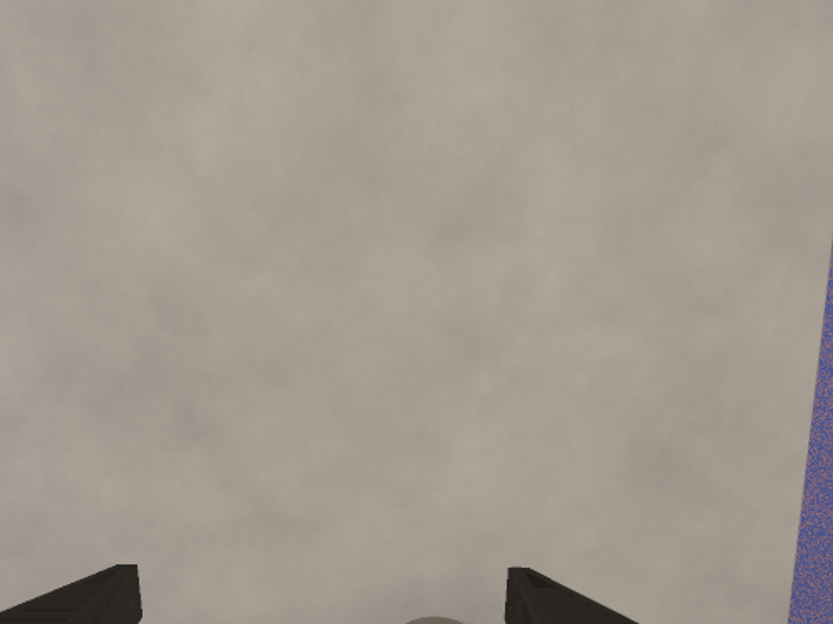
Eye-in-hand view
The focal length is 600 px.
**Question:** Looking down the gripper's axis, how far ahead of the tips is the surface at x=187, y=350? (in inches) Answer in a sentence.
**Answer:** The forward distance from the fingertips along the approach axis to the surface at x=187, y=350 is 7.4 inches.

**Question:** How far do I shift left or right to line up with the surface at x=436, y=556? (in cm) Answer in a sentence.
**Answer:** The lateral shift required before the jaws line up with the surface at x=436, y=556 is 4.4 centimeters right.

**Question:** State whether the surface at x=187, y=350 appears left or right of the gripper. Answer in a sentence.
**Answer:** With the gripper as reference, the surface at x=187, y=350 sits to the left.

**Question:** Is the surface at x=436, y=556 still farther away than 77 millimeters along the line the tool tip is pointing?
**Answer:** Yes.

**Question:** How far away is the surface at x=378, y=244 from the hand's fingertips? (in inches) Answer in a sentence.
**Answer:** The surface at x=378, y=244 lies roughly 7.7 inches from the fingertips.

